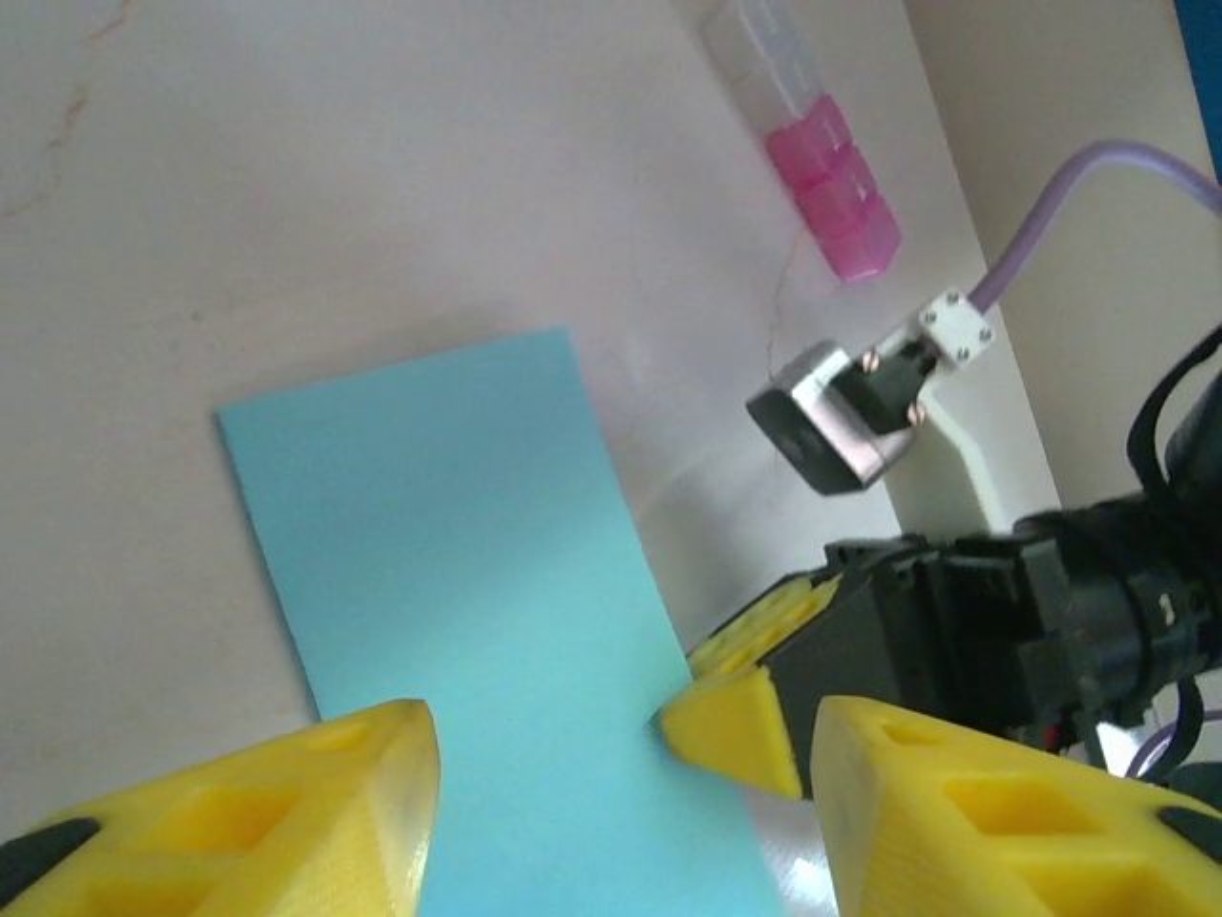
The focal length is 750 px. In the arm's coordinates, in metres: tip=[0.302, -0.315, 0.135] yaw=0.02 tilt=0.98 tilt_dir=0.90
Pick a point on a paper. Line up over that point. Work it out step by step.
Paper: at (440, 514)
Spot straight below the gripper: (286, 696)
Offset right in the image ≈ 0.035 m
Offset up in the image ≈ 0.047 m
Image right, in the arm's axes = (cos(yaw), sin(yaw)) = (cos(0.02), sin(0.02)) = (1.000, 0.020)
Image up, in the arm's axes = (-sin(yaw), cos(yaw)) = (-0.020, 1.000)
Move = offset right · image right + offset up · image up = 0.035 · (1.000, 0.020) + 0.047 · (-0.020, 1.000) = (0.034, 0.048) m
Target = tip + move = (0.302, -0.315) + (0.034, 0.048) = (0.336, -0.267) m
Length of the move = √(0.034² + 0.048²) = 0.059 m
Lined up before the move (within 0.02 m)? 0.059 ≥ 0.02, so no
